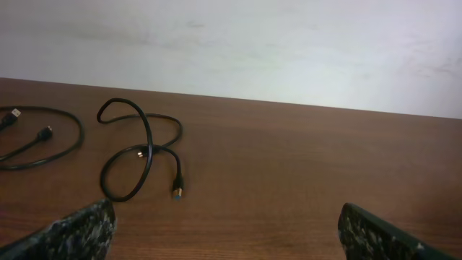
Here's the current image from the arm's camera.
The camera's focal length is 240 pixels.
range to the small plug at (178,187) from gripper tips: 0.24 m
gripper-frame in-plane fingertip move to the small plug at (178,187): left by 0.07 m, down by 0.14 m
